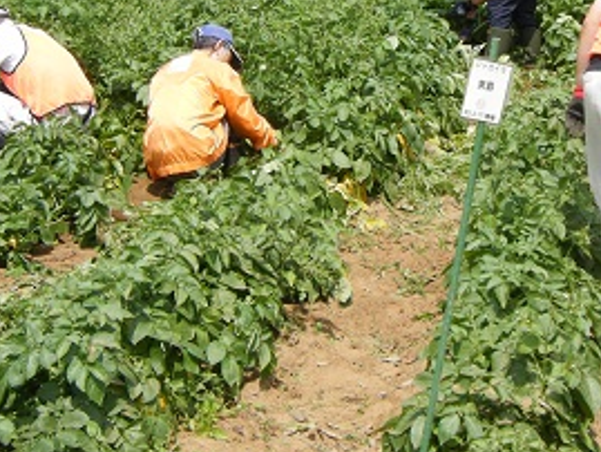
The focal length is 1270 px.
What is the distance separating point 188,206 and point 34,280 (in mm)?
707

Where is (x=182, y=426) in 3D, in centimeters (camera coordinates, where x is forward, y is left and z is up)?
(479, 43, -73)

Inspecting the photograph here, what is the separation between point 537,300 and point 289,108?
9.32ft

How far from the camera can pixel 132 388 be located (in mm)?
4537

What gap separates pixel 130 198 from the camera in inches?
276

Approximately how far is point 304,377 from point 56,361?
1.28 metres

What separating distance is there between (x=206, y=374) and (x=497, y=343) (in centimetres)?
117

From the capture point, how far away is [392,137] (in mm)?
6906

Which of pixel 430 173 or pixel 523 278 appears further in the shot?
pixel 430 173

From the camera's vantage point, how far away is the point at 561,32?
855 cm

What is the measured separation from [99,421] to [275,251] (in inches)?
47.4

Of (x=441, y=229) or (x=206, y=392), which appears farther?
(x=441, y=229)

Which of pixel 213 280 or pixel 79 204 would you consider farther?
pixel 79 204

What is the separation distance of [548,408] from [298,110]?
3.25 m

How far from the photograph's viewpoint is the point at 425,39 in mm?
7884

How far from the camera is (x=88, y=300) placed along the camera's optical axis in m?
4.54

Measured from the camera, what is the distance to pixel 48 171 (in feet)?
20.5

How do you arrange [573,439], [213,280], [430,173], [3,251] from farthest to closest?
[430,173]
[3,251]
[213,280]
[573,439]

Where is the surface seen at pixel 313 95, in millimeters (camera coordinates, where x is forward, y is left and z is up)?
(7037, -74, 725)

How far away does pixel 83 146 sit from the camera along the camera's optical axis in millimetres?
6574

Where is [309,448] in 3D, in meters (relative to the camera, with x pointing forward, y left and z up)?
(4.74, -0.03, -0.80)

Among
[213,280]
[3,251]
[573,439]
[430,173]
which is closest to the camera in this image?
[573,439]

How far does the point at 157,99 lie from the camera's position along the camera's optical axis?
669 centimetres
